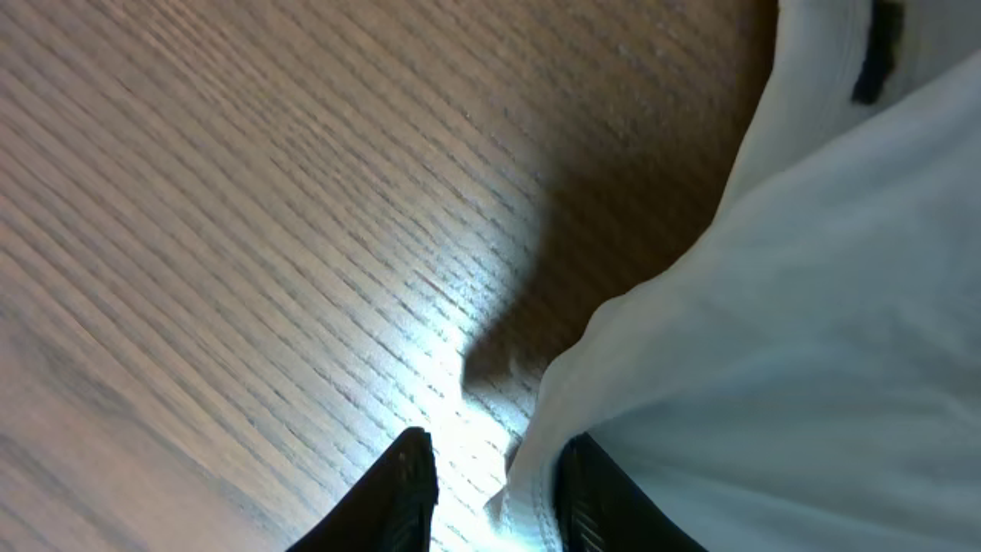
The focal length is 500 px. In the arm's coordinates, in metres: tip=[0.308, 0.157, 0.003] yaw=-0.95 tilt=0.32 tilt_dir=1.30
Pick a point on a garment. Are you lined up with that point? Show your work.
Garment: pixel (768, 381)
Where the gripper would land: (503, 416)
Offset right in the image ≈ 0.051 m
Offset up in the image ≈ 0.015 m
Image right, in the arm's axes = (cos(yaw), sin(yaw)) = (cos(-0.95), sin(-0.95)) = (0.582, -0.813)
Image up, in the arm's axes = (-sin(yaw), cos(yaw)) = (0.813, 0.582)
Move = offset right × image right + offset up × image up = 0.051 × (0.582, -0.813) + 0.015 × (0.813, 0.582) = (0.042, -0.033) m
Target = tip + move = (0.308, 0.157) + (0.042, -0.033) = (0.350, 0.124) m
Length of the move = √(0.042² + (-0.033)²) = 0.053 m
Lined up (within 0.02 m)? 0.053 ≥ 0.02, so no
